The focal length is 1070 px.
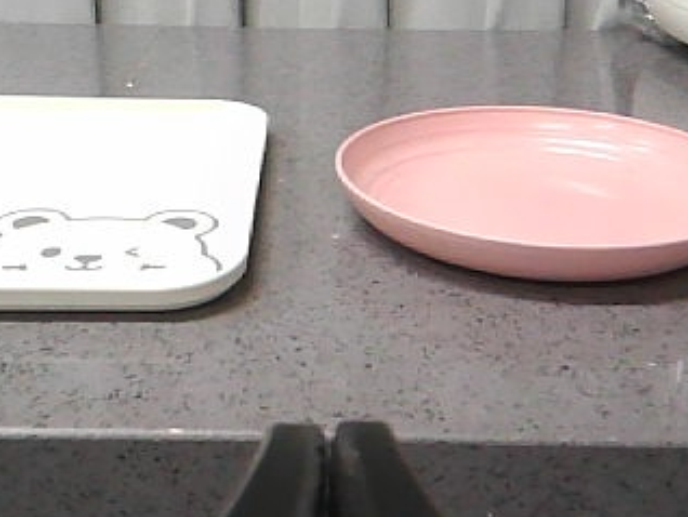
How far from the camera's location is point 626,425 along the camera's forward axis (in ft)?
1.17

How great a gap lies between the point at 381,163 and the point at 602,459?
0.24 meters

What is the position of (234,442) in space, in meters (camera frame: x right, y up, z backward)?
(-0.035, -0.059, -0.347)

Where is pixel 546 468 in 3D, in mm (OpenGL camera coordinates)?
(66, -68, -351)

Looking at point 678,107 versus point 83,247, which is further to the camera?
point 678,107

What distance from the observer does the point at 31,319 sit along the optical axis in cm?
41.6

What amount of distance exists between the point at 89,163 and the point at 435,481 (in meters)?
0.30

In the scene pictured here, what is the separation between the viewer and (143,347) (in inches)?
15.63

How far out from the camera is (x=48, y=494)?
354 mm

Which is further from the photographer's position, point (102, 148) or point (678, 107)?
point (678, 107)

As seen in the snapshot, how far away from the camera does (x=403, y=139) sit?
569 mm

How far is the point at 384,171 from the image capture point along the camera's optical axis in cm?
54.4

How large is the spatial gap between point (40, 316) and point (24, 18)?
57.9 centimetres

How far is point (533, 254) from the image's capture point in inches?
16.69

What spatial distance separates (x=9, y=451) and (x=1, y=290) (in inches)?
3.24

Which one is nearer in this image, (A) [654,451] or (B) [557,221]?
(A) [654,451]

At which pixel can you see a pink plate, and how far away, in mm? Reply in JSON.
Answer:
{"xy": [546, 195], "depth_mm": 533}

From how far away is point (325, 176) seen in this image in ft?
1.88
